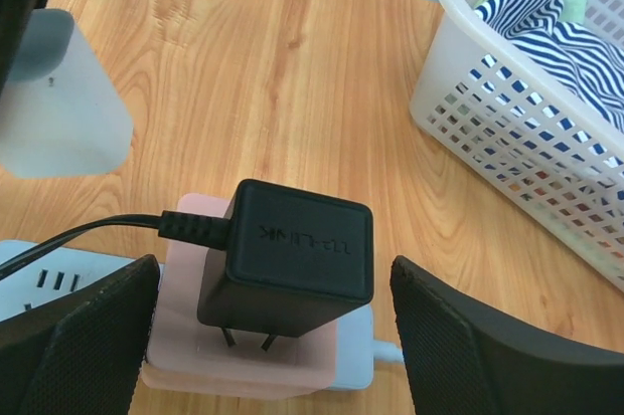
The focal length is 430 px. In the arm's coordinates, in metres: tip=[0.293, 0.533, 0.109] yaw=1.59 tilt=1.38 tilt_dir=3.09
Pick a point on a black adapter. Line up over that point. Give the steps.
Black adapter: at (290, 276)
Going straight down, the gripper lands at: (273, 266)
Offset right in the image ≈ -0.012 m (as if seen from straight overhead; perspective puts the point's pixel right of the landing spot)
Offset up in the image ≈ -0.023 m
Image right, in the arm's axes = (cos(yaw), sin(yaw)) = (cos(1.59), sin(1.59)) = (-0.019, 1.000)
Image up, in the arm's axes = (-sin(yaw), cos(yaw)) = (-1.000, -0.019)
Move = offset right × image right + offset up × image up = -0.012 × (-0.019, 1.000) + (-0.023) × (-1.000, -0.019) = (0.023, -0.012) m
Target = tip + move = (0.293, 0.533) + (0.023, -0.012) = (0.316, 0.521) m
Length of the move = √(0.023² + (-0.012)²) = 0.026 m
Already lined up (within 0.02 m)? 0.026 ≥ 0.02, so no
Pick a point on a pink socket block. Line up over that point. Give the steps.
Pink socket block: at (192, 365)
Going straight down, the gripper lands at: (273, 266)
Offset right in the image ≈ -0.024 m
Offset up in the image ≈ -0.035 m
Image right, in the arm's axes = (cos(yaw), sin(yaw)) = (cos(1.59), sin(1.59)) = (-0.019, 1.000)
Image up, in the arm's axes = (-sin(yaw), cos(yaw)) = (-1.000, -0.019)
Move = offset right × image right + offset up × image up = -0.024 × (-0.019, 1.000) + (-0.035) × (-1.000, -0.019) = (0.035, -0.023) m
Target = tip + move = (0.293, 0.533) + (0.035, -0.023) = (0.328, 0.510) m
Length of the move = √(0.035² + (-0.023)²) = 0.042 m
Already lined up (within 0.02 m)? 0.042 ≥ 0.02, so no
